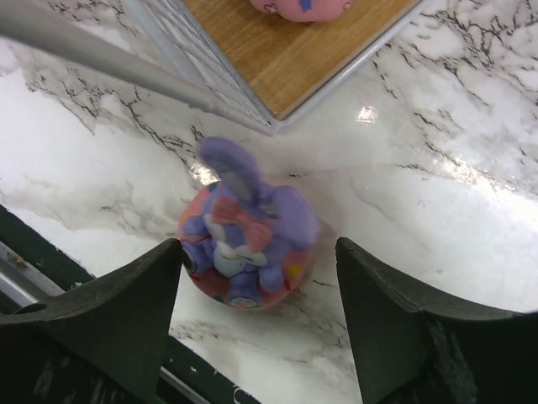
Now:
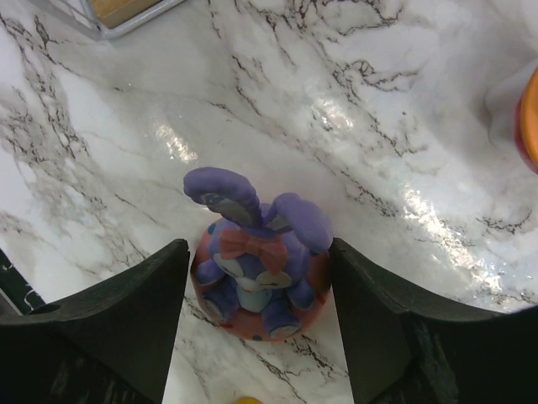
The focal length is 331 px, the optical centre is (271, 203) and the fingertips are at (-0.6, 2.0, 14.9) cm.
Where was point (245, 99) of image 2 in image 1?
[439, 153]
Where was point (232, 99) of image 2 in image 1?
[424, 157]
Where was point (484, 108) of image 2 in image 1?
out of view
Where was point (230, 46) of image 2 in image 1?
[410, 104]
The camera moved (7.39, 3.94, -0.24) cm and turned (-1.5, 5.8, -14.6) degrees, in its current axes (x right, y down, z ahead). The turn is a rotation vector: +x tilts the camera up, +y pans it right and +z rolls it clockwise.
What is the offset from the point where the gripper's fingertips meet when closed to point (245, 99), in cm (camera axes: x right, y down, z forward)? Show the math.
In image 1: (439, 153)
Lens distortion: small
Without the rotation = (439, 153) rotated by (1.5, -5.8, 14.6) degrees = (407, 185)
Disparity in x = 407 − 245 = 162 px
Pixels from centre = 407 − 271 = 136 px
Depth = (focal length × move right − pixels from centre × move ahead) ÷ disparity = (331 × 7.39 − 136 × (-0.24)) ÷ 162 = (2446.09 − (-32.64)) ÷ 162 = 2478.73 ÷ 162 = 15.3 cm
Right of the camera = (x − centre x) × depth ÷ focal length = (245 − 271) × 15.3 ÷ 331 = -1.2 cm
Down from the camera = (y − centre y) × depth ÷ focal length = (99 − 203) × 15.3 ÷ 331 = -4.8 cm
From the fingertips = (right, down, depth) − fingertips = (-1.2, -4.8, 15.3) − (-0.6, 2.0, 14.9) = (-0.6, -6.8, 0.4) cm
Between the fingers? no
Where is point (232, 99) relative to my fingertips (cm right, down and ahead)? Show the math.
In image 1: (424, 157)
Lens distortion: small
Without the rotation = (424, 157) rotated by (1.5, -5.8, 14.6) degrees = (393, 185)
Disparity in x = 393 − 232 = 161 px
Pixels from centre = 393 − 271 = 122 px
Depth = (focal length × move right − pixels from centre × move ahead) ÷ disparity = (331 × 7.39 − 122 × (-0.24)) ÷ 161 = (2446.09 − (-29.28)) ÷ 161 = 2475.37 ÷ 161 = 15.4 cm
Right of the camera = (x − centre x) × depth ÷ focal length = (232 − 271) × 15.4 ÷ 331 = -1.8 cm
Down from the camera = (y − centre y) × depth ÷ focal length = (99 − 203) × 15.4 ÷ 331 = -4.8 cm
From the fingertips = (right, down, depth) − fingertips = (-1.8, -4.8, 15.4) − (-0.6, 2.0, 14.9) = (-1.2, -6.8, 0.5) cm
Between the fingers? no
